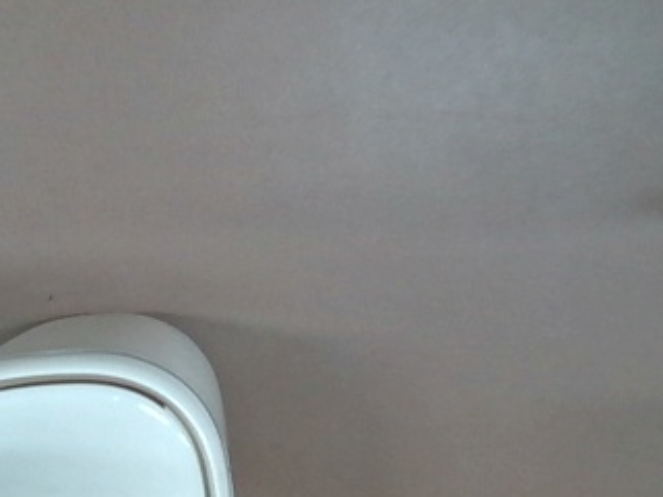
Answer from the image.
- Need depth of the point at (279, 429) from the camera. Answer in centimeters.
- around 42.5 cm
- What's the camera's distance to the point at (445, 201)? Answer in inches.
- around 16.6 in
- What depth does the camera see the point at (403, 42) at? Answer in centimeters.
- around 41.1 cm
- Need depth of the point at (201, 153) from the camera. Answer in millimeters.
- around 404 mm
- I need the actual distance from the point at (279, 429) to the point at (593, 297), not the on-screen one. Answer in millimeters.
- around 180 mm
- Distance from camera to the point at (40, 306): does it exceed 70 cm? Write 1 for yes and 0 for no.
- 0
